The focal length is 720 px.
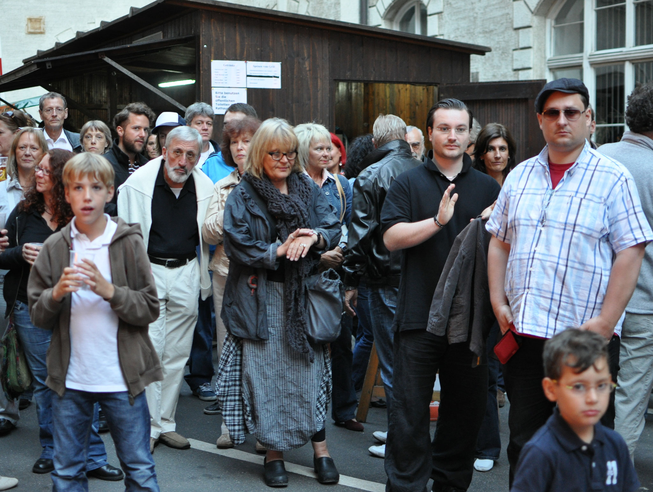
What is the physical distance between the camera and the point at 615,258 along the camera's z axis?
285 cm

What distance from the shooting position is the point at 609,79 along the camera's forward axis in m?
12.2

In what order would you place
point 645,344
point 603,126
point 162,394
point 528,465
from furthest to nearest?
point 603,126
point 162,394
point 645,344
point 528,465

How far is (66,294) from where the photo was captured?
2996 millimetres

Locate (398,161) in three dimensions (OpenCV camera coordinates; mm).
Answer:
(446, -522, 4453)

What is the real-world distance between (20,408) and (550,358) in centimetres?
458

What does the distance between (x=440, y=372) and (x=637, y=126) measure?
1703 mm

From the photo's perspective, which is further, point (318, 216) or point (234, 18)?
point (234, 18)

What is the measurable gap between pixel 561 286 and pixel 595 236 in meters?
0.23

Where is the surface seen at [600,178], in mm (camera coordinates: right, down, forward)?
(1088, -269, 2857)

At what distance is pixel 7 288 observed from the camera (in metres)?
4.35

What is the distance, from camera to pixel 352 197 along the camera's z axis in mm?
4633

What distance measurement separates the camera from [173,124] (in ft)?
18.8

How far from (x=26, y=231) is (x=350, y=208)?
220 cm

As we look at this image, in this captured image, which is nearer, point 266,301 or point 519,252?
point 519,252

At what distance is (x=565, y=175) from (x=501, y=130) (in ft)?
8.61

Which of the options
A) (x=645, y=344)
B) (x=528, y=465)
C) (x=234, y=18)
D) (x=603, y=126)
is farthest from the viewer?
(x=603, y=126)

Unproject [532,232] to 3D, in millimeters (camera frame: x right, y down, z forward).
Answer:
(839, -56, 2928)

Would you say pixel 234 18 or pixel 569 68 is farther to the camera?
pixel 569 68

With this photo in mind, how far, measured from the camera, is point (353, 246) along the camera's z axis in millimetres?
4371

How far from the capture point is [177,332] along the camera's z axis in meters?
4.71

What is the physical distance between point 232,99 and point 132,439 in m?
6.53

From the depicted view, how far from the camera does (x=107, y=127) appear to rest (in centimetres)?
671
